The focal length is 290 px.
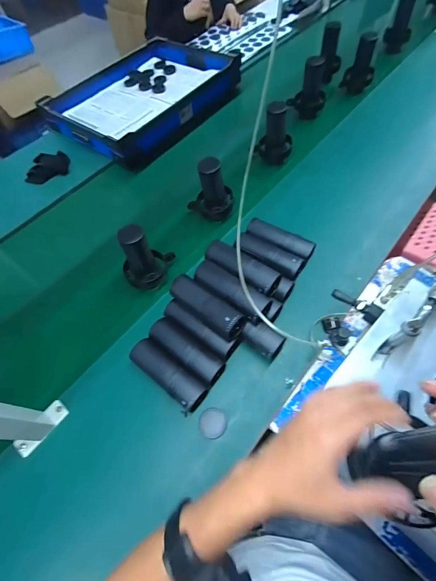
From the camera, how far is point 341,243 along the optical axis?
74.7 cm

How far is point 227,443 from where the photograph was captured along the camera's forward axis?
20.60 inches

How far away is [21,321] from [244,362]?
1.757 ft

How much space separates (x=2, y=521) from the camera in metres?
0.499

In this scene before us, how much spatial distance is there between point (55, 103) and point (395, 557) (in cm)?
152.7

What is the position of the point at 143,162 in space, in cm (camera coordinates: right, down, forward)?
(-23.8, -40.8, 92.1)

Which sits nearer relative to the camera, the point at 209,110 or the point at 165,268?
the point at 165,268

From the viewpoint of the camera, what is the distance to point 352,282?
0.659 meters

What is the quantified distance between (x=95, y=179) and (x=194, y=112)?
0.450 metres

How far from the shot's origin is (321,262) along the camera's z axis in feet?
2.357

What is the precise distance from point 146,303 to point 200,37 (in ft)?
4.451

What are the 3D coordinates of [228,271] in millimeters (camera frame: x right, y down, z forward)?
(21, -38, 578)

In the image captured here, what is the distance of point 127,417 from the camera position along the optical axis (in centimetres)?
61.1

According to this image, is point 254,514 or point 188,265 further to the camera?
point 188,265

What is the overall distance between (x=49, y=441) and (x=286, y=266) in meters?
0.593

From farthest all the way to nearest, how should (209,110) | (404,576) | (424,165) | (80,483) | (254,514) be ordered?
(209,110) > (424,165) > (80,483) > (404,576) > (254,514)

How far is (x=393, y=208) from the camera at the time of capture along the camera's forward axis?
78.7 cm

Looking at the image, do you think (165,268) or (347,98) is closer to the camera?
(165,268)

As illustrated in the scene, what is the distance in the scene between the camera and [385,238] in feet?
2.314

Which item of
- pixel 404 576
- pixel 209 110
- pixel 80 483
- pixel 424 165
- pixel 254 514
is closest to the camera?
pixel 254 514

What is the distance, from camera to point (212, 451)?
1.706 ft

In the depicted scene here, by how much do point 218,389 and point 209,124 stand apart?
0.961 meters

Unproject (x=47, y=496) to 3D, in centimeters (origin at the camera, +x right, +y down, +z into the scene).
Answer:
(-31.2, 37.7, 52.9)
